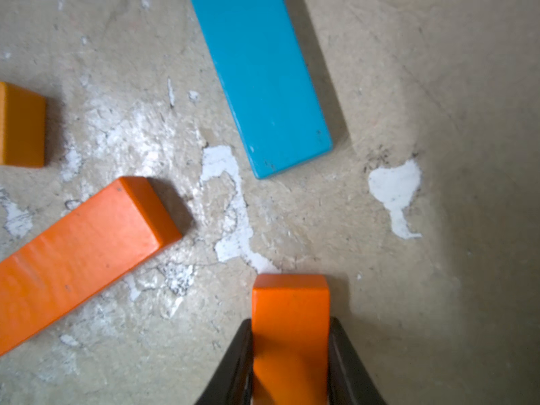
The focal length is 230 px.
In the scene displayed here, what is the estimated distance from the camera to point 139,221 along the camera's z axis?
86 millimetres

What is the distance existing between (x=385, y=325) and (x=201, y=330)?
0.261 ft

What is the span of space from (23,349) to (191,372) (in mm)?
78

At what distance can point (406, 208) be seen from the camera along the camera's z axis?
8.9 centimetres

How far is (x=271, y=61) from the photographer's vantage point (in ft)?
0.25

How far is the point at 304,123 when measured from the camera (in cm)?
7.6

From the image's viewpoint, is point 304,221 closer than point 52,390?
Yes

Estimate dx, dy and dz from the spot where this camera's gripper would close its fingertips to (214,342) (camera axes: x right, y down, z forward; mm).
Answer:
(-32, 7, 8)

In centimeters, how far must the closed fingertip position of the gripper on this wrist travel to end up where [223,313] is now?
2.9

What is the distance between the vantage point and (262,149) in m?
0.08

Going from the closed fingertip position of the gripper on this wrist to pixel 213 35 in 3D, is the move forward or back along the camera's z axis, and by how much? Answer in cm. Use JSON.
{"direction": "back", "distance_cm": 1.7}

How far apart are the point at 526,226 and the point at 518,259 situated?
13mm

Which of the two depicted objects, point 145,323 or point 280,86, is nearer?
point 280,86

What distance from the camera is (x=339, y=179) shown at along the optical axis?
0.09m

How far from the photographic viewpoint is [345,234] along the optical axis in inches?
3.61

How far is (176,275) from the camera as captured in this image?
0.10 metres

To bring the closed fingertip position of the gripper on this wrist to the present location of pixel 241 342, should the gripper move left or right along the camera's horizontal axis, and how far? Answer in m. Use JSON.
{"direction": "left", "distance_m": 0.018}

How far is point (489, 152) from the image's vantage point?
83 millimetres

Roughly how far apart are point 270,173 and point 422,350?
0.312 feet

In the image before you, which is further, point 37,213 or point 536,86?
point 37,213

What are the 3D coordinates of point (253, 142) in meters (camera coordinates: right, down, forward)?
(-0.005, -0.019, 0.079)

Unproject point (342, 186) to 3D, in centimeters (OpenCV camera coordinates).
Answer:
(3.0, -0.6, 9.1)

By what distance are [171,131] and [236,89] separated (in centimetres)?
3.6

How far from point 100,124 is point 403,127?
0.410 ft

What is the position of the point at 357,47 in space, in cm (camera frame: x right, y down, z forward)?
(3.4, -5.6, 8.6)
